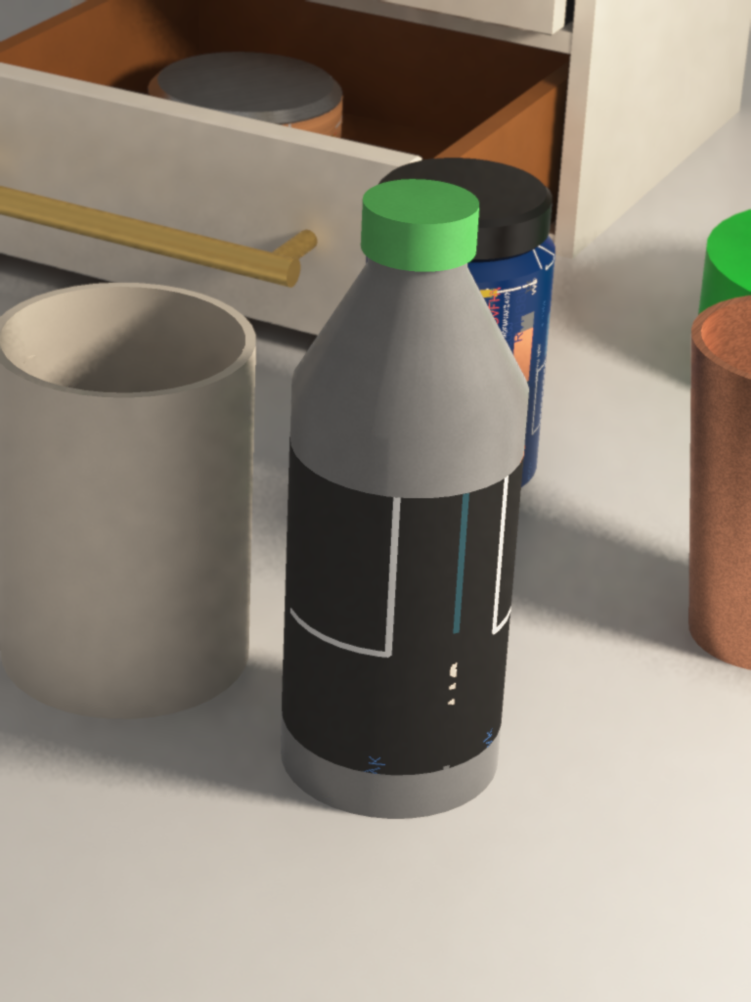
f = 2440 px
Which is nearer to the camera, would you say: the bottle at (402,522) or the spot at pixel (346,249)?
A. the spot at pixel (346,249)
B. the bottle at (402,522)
B
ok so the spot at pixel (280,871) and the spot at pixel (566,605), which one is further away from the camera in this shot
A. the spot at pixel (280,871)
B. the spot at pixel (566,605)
B
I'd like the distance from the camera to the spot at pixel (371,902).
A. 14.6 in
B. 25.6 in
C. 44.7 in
B
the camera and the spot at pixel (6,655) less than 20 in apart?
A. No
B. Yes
A
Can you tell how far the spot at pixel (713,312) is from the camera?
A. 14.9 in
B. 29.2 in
B
